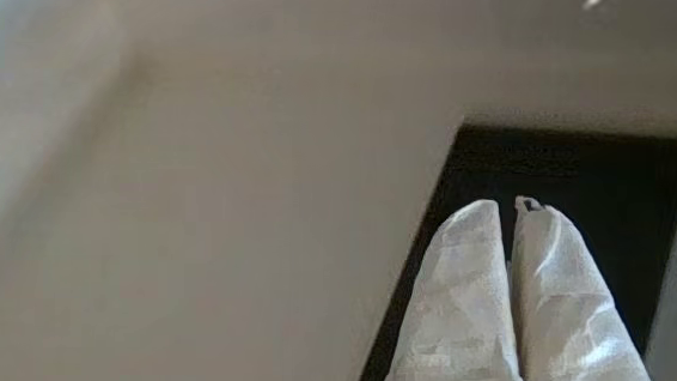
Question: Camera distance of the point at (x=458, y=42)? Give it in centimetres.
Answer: 86.2 centimetres

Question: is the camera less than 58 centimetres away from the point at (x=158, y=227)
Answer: no

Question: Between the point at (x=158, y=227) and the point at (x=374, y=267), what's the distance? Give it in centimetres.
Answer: 27.0 centimetres

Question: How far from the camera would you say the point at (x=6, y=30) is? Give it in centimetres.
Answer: 93.2 centimetres

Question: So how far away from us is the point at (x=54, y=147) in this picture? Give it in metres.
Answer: 0.993 metres

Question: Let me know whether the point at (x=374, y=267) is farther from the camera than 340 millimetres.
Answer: yes

